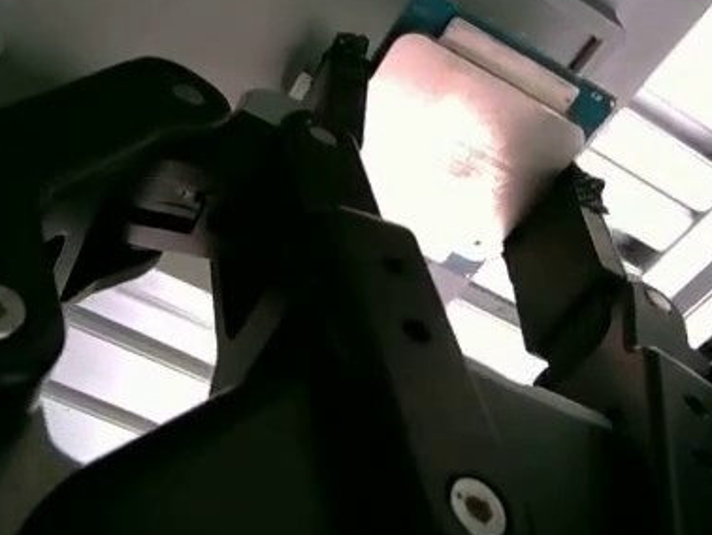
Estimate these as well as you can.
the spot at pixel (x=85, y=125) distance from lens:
9.2 cm
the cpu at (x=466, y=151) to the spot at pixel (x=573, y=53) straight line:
4.6 cm
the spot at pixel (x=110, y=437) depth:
29.4 cm
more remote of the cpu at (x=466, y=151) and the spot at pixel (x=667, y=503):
the cpu at (x=466, y=151)
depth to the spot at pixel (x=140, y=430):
29.2 cm
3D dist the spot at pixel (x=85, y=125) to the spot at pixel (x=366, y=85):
5.4 cm
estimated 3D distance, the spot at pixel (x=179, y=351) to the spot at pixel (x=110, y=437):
5.5 cm
